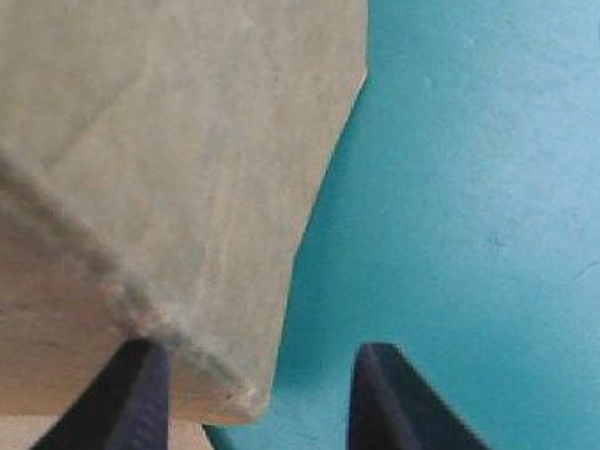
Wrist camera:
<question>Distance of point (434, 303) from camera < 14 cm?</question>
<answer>no</answer>
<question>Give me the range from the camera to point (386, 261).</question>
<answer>In this image, the depth of point (386, 261) is roughly 0.25 m.</answer>
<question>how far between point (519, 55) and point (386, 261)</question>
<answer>The straight-line distance between point (519, 55) and point (386, 261) is 0.07 m.</answer>
